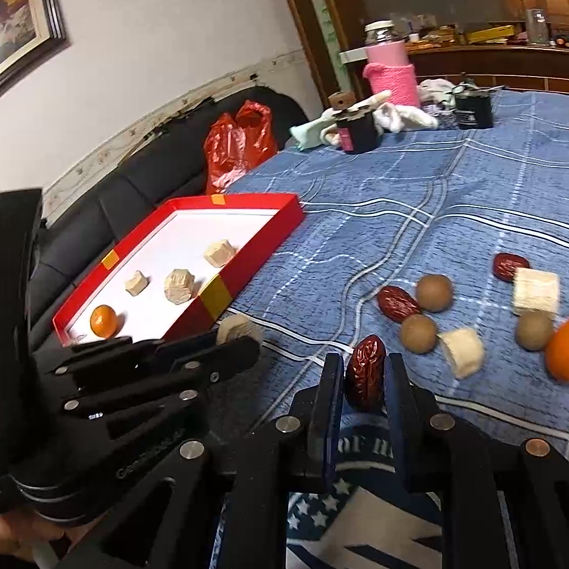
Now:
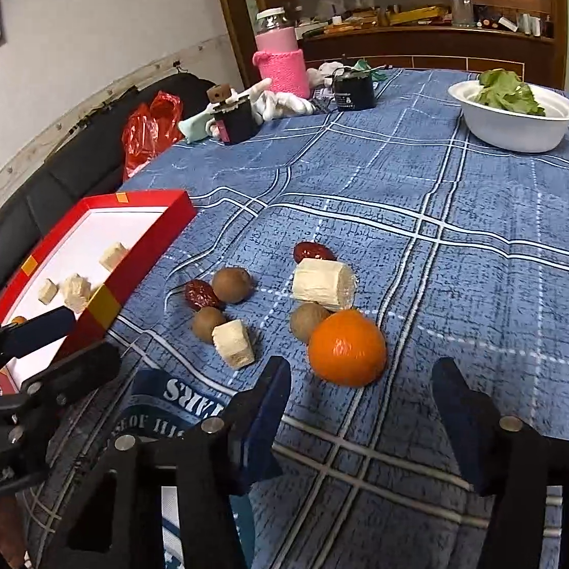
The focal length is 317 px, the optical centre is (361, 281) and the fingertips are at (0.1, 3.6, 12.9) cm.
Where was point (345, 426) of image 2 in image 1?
out of view
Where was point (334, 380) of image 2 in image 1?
out of view
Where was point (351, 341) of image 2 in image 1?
out of view
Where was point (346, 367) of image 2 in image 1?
out of view
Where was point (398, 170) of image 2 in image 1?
[548, 190]
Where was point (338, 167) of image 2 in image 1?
[499, 184]
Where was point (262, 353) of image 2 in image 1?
[483, 361]
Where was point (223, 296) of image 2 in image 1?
[426, 304]
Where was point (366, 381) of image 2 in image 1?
out of view
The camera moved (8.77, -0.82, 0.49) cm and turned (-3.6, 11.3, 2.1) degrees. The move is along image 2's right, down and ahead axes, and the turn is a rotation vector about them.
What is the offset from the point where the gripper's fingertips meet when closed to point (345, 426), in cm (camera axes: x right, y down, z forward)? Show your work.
In image 1: out of view, so can't triangulate
Estimated depth ~ 13.2 cm
Right of the camera ~ -0.7 cm
Down from the camera ~ 6.5 cm
Offset = (right, down, depth) - fingertips = (-0.7, 6.5, 13.2) - (0.1, 3.6, 12.9) = (-0.8, 2.9, 0.3) cm
Is that point where the fingertips would close? no
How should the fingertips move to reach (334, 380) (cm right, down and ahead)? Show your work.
In image 1: out of view, so can't triangulate
Estimated depth ~ 13.3 cm
Right of the camera ~ -1.2 cm
Down from the camera ~ 4.3 cm
Offset = (right, down, depth) - fingertips = (-1.2, 4.3, 13.3) - (0.1, 3.6, 12.9) = (-1.3, 0.7, 0.4) cm
Is that point where the fingertips would close? yes
